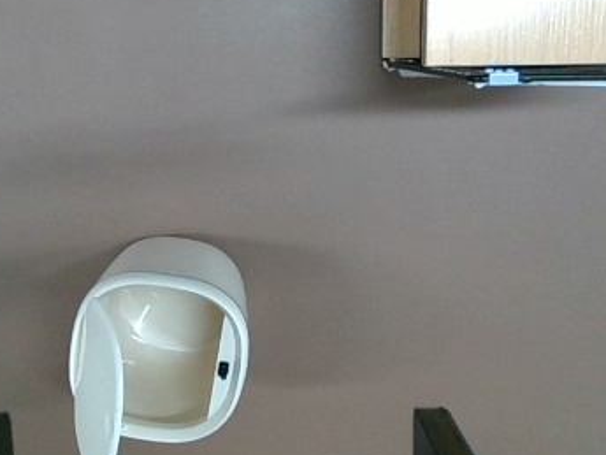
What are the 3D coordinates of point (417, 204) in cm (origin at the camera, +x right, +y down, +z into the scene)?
(10.4, -2.2, 63.3)

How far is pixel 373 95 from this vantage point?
1.980ft

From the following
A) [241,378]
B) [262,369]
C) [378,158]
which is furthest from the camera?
[262,369]

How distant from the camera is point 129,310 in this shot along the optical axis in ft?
1.879

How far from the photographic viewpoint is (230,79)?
0.591 metres

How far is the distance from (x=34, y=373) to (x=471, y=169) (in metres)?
0.458

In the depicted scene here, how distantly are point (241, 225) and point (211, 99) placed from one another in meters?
0.119

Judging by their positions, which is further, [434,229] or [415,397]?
[415,397]

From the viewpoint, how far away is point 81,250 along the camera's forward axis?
24.50 inches

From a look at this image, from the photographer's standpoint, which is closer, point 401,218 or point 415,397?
point 401,218

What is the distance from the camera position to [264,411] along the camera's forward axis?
0.678 metres

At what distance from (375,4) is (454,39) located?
15.4 cm

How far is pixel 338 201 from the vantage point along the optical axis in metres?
0.627

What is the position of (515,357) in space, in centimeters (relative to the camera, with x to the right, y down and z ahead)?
(20.5, 12.5, 68.0)

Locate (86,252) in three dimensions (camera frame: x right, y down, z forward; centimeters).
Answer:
(-20.1, 2.3, 62.3)

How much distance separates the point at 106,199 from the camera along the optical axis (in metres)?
0.611

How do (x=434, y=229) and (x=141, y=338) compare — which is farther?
(x=434, y=229)

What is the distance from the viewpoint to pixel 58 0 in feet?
1.845

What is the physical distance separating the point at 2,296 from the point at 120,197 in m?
0.149

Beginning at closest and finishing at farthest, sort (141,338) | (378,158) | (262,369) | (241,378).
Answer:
1. (241,378)
2. (141,338)
3. (378,158)
4. (262,369)

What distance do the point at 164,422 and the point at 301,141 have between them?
26.4 cm

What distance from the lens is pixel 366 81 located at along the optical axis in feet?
1.969

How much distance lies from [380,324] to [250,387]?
140 mm
